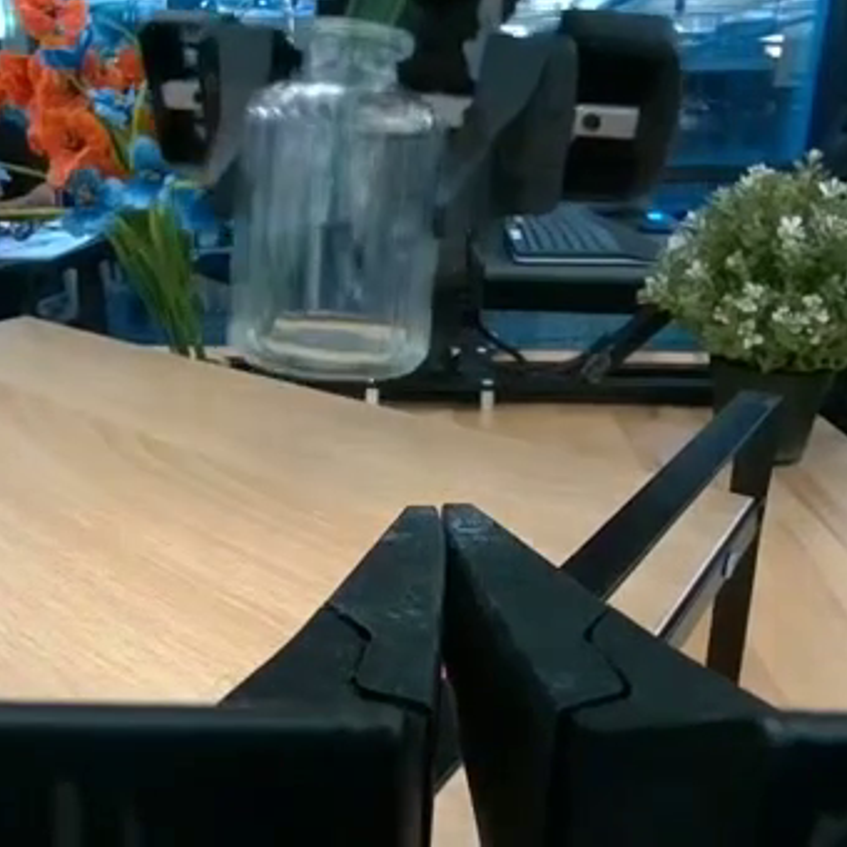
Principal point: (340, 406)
x, y, z in centimetres of the bushy plant relative to the camera (x right, y down, z forward)? -> (30.4, -9.7, 54.1)
Where in 3D space is the jar, relative to the camera? Use the camera axes x right, y down, z forward and give the answer in centimetres. -> (0.0, -7.1, 22.2)
Where in 3D space is the vase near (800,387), relative to the camera? Use the camera axes x right, y down, z forward and give the answer in centimetres. -> (33.4, -1.4, 58.2)
